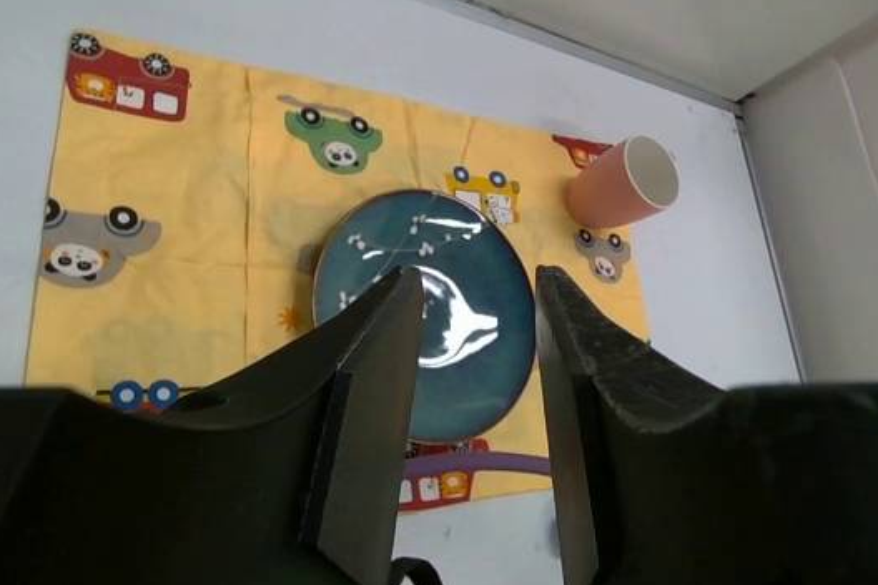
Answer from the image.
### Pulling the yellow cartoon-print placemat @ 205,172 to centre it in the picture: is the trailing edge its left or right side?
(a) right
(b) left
b

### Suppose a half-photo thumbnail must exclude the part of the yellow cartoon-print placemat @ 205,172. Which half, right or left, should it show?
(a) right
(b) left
a

